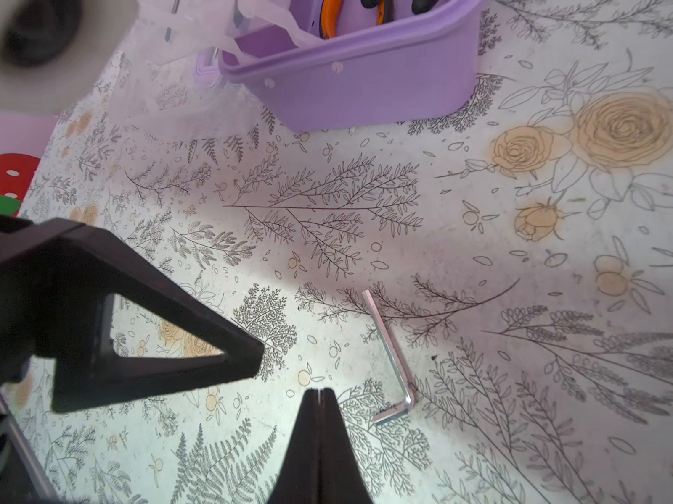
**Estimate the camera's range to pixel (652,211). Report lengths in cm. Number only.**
13.5

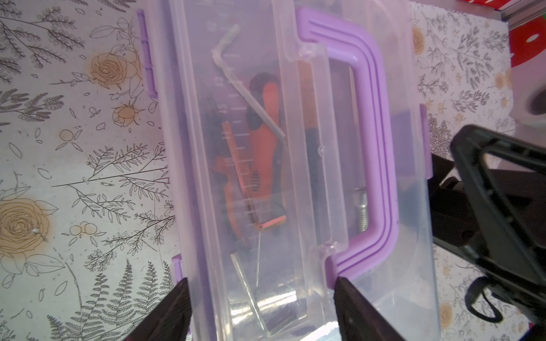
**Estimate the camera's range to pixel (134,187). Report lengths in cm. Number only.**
17.9

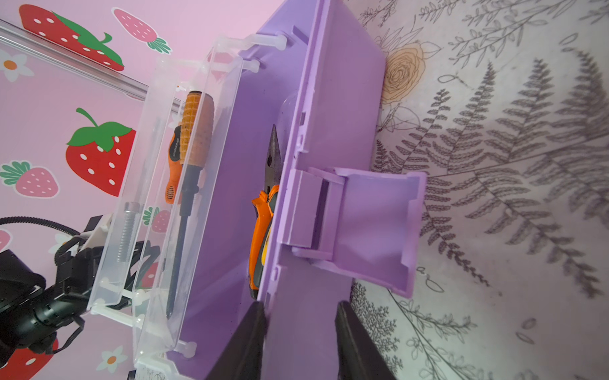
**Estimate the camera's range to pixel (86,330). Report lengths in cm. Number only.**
56.6

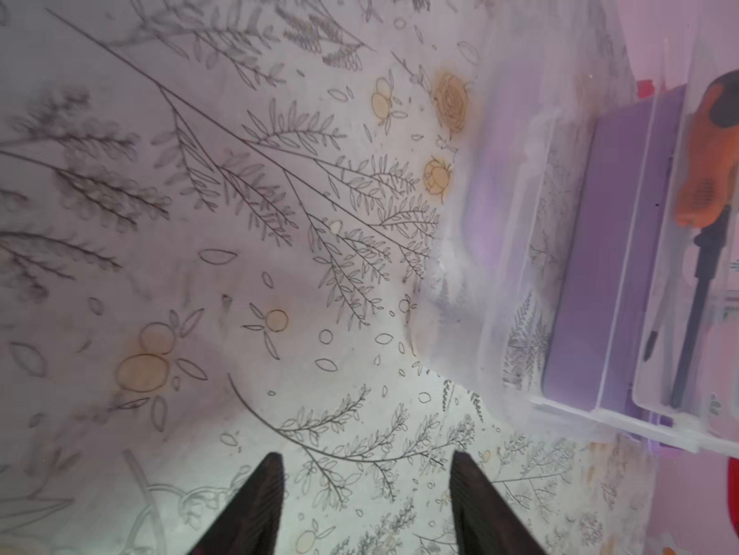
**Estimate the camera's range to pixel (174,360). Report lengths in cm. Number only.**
9.7

